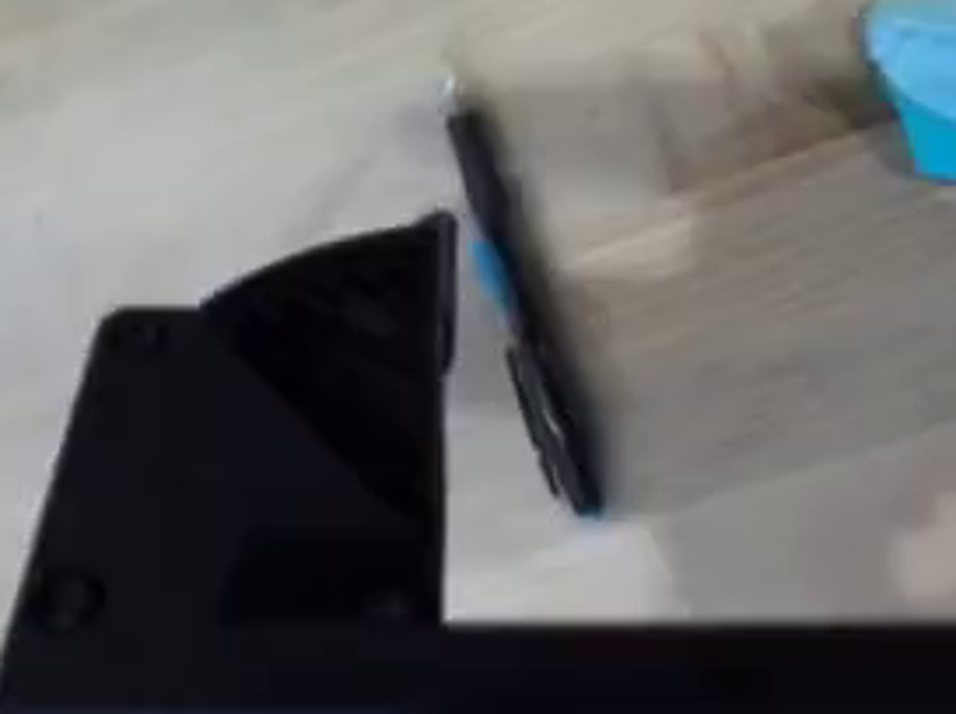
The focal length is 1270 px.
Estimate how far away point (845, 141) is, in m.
0.390
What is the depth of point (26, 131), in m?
0.436
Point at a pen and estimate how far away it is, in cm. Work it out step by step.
Location: (541, 362)
Edge pixels: (452, 79), (587, 513)
Span in pixels = √((587 − 452)² + (513 − 79)²) = 455 px
Physical span ≈ 14.2 cm
Depth = focal length × physical span ÷ span in pixels = 1270 × 14.2 ÷ 455 = 39.6 cm
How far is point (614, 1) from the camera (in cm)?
40.4
